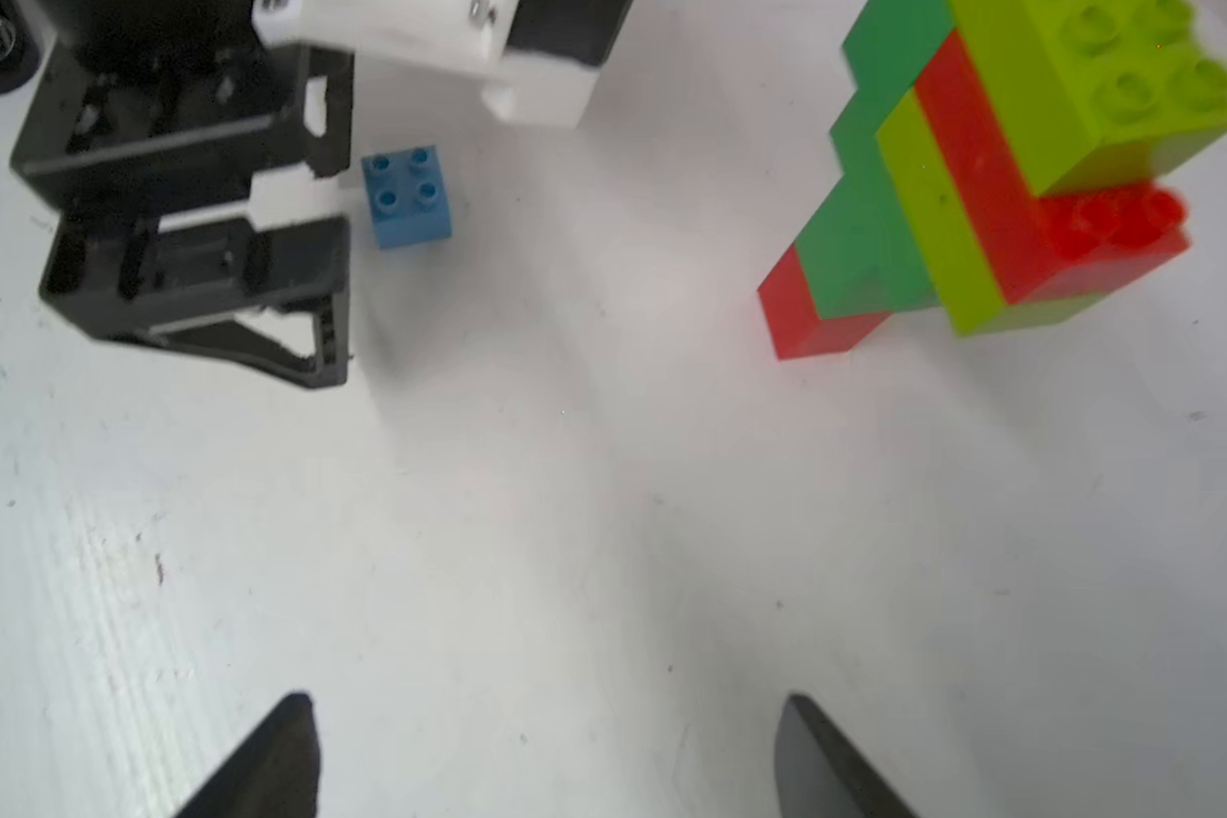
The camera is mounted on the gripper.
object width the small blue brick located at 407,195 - 3.2 cm
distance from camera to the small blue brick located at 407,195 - 28.1 cm
